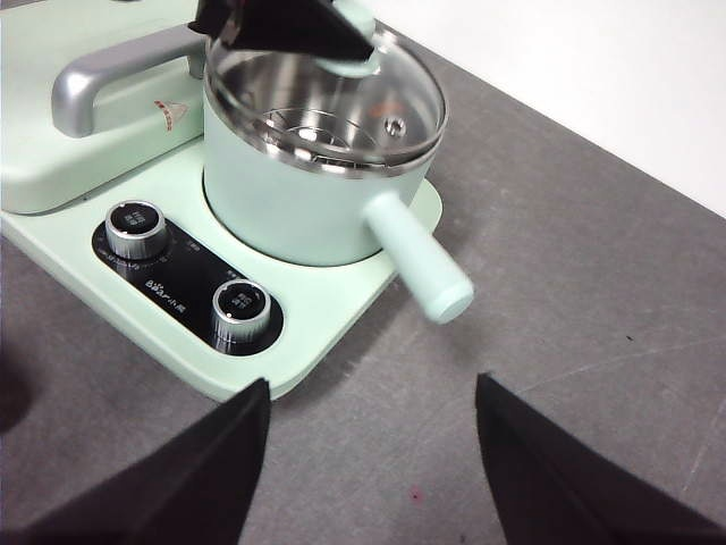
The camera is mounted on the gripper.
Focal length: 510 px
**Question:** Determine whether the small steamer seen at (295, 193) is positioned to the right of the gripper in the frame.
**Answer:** Nope.

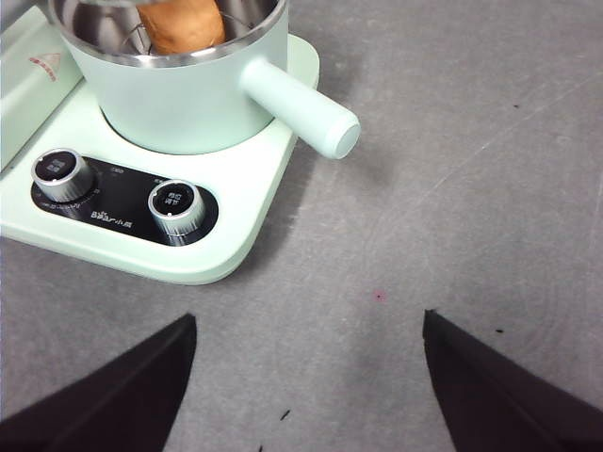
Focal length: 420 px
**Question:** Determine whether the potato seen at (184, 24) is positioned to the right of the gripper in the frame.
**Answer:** Nope.

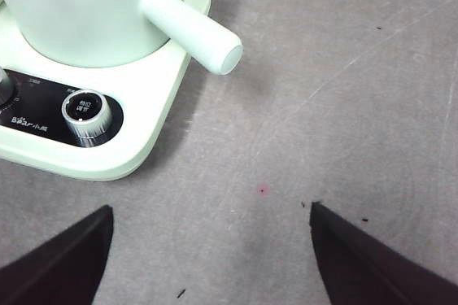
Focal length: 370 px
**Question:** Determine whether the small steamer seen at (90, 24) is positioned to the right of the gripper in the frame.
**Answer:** Nope.

